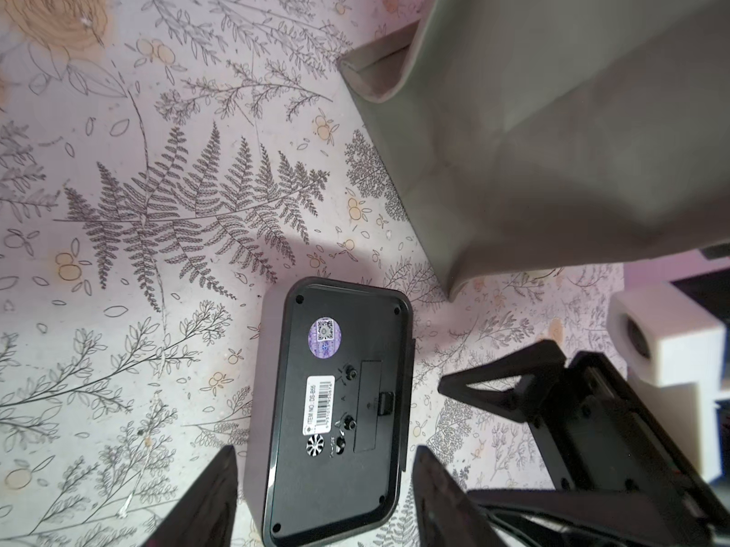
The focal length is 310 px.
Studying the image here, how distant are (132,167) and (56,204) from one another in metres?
0.04

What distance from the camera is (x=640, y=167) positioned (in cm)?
17.7

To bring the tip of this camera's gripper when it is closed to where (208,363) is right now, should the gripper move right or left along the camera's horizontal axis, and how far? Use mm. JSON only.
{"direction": "left", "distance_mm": 84}

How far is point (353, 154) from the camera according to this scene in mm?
242

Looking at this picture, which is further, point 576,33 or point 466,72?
point 466,72

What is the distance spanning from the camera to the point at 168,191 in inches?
6.46

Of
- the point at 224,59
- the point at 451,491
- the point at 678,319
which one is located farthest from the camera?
the point at 224,59

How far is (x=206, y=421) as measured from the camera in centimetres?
17.3

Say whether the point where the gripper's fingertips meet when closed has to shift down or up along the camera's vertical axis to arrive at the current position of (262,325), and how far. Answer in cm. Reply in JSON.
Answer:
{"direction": "up", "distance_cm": 2.2}

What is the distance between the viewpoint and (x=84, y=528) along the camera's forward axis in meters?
0.14

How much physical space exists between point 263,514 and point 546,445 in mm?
179

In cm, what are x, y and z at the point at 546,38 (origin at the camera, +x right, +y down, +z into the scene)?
(9.0, -11.1, 17.1)

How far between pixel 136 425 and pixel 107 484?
29mm

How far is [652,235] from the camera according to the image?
0.608 ft

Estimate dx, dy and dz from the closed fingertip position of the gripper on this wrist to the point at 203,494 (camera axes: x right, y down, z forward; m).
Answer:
(-0.027, -0.004, -0.026)

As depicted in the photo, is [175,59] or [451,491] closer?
[451,491]

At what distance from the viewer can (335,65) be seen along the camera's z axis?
23.5cm

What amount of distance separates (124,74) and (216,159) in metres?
0.06

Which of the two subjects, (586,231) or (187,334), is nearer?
(187,334)

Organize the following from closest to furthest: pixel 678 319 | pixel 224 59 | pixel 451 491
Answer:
pixel 451 491 → pixel 678 319 → pixel 224 59

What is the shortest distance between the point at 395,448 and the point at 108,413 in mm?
175

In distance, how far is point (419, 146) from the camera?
25.3cm

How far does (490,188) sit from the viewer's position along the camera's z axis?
0.23 meters

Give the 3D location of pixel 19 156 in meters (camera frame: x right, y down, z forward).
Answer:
(-0.163, -0.052, 0.127)

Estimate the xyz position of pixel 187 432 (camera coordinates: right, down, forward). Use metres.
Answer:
(-0.105, 0.087, 0.166)

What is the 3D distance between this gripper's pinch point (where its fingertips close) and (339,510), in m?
0.13

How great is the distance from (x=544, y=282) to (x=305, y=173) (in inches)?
13.25
